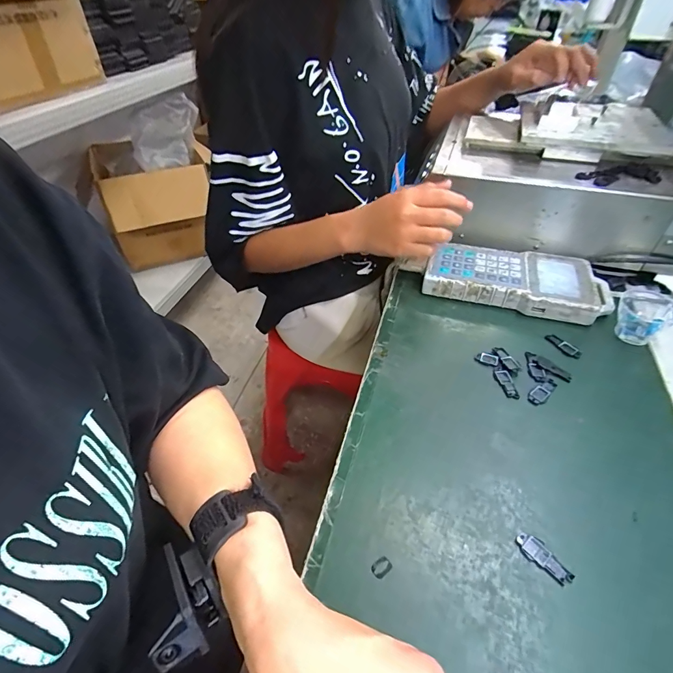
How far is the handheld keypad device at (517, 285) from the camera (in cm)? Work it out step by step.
Opposite edges: (426, 268), (613, 299)
True size ≈ 24.9 cm
Size in the image = sqrt((613 - 426)^2 + (299 - 268)^2) = 190 px
Focal length ≈ 390 px
Depth = focal length * true size / size in the image = 390 * 24.9 / 190 = 51.1 cm
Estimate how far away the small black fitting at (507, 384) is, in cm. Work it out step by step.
Opposite edges: (497, 369), (517, 399)
True size ≈ 3.8 cm
Size in the image = sqrt((517 - 497)^2 + (399 - 369)^2) = 36 px
Depth = focal length * true size / size in the image = 390 * 3.8 / 36 = 41.2 cm
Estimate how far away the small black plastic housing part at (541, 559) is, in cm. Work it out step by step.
Opposite edges: (519, 533), (569, 583)
True size ≈ 5.2 cm
Size in the image = sqrt((569 - 519)^2 + (583 - 533)^2) = 71 px
Depth = focal length * true size / size in the image = 390 * 5.2 / 71 = 28.6 cm
